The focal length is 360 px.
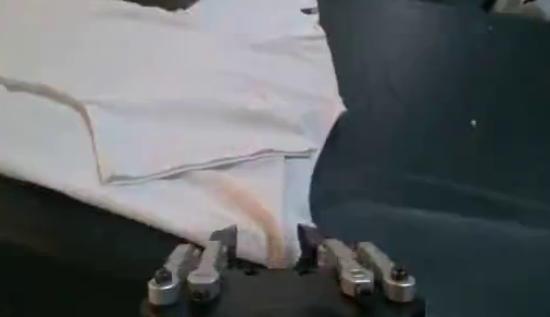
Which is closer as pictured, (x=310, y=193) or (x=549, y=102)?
(x=310, y=193)

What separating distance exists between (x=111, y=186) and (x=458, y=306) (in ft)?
0.842

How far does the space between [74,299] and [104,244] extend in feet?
0.132

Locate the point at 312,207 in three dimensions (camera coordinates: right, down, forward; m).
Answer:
(0.030, 0.040, 0.292)

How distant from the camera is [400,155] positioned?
0.344 metres

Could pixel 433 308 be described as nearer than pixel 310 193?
Yes

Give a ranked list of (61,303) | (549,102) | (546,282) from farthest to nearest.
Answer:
(549,102), (546,282), (61,303)

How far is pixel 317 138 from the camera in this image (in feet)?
1.125

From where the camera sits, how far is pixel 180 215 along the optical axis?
24.3cm

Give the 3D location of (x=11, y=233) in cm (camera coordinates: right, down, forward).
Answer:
(-19.5, 5.6, 24.9)

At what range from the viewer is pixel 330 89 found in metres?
0.402

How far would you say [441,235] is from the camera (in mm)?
284

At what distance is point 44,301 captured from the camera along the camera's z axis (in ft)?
0.720

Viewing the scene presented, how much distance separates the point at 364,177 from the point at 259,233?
127 mm

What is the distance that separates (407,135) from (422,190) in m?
0.070

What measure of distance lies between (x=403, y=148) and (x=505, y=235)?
10.9cm

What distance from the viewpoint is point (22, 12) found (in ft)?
1.537

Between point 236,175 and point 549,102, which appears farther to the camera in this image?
point 549,102

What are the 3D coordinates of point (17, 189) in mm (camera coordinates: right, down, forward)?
(-210, 25, 274)

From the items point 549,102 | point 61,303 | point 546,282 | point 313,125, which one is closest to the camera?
point 61,303

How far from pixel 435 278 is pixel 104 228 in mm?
242

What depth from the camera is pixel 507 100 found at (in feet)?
1.391

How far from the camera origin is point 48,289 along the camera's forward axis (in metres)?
0.225
